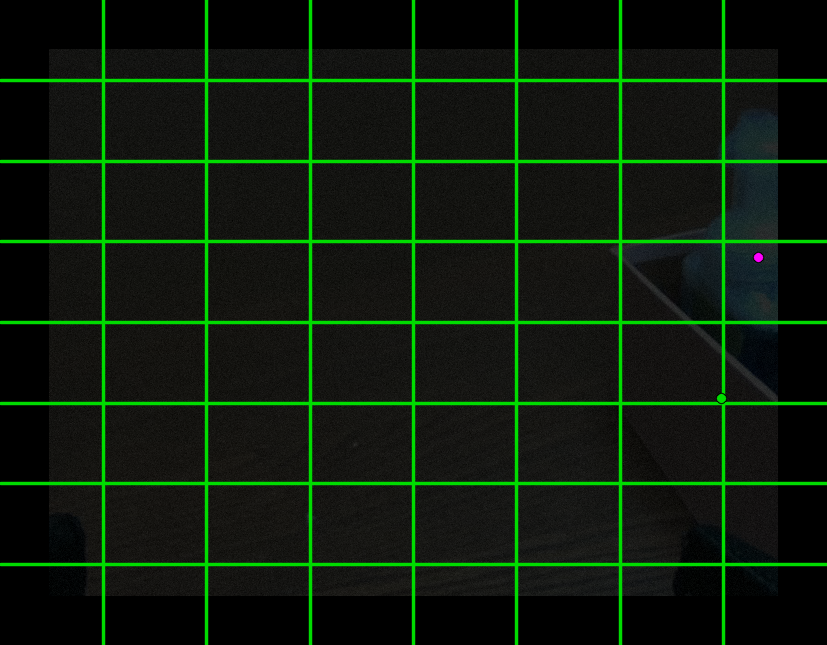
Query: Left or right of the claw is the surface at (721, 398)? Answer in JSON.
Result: {"value": "right"}
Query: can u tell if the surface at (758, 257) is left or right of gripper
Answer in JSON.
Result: {"value": "right"}
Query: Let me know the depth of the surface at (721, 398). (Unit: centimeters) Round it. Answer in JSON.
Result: {"value_cm": 24}
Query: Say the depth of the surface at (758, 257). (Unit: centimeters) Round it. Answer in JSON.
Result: {"value_cm": 26}
